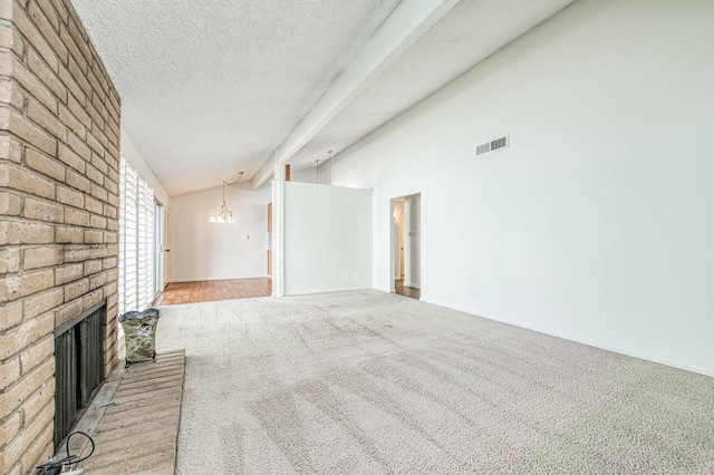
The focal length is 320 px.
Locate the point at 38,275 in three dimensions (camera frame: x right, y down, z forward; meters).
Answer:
(-1.35, 0.16, 1.38)

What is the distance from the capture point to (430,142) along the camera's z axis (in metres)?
5.71

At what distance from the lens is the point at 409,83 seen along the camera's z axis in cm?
502

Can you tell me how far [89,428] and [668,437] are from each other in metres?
3.11

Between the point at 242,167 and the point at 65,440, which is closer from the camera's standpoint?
the point at 65,440

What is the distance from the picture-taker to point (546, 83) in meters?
3.89

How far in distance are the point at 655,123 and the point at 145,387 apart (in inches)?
185

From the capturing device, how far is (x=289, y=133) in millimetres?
5699

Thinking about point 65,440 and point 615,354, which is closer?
point 65,440

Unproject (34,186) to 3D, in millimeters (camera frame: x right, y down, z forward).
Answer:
(-1329, -209, 1336)

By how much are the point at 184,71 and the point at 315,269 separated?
4483 mm

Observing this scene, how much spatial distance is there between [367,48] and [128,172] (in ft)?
9.95

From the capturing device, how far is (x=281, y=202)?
633 cm

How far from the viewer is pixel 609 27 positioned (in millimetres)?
3279

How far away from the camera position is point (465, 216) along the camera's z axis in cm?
499

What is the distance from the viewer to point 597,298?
3396mm

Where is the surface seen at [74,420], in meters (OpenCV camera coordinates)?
(-1.52, 0.98, 1.74)

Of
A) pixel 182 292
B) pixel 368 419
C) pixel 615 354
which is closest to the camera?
pixel 368 419

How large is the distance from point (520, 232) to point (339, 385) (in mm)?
3072

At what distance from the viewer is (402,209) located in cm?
879

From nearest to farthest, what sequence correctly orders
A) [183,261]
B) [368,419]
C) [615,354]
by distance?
[368,419]
[615,354]
[183,261]

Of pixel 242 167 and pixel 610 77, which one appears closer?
pixel 610 77

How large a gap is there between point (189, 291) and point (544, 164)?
7.14 meters
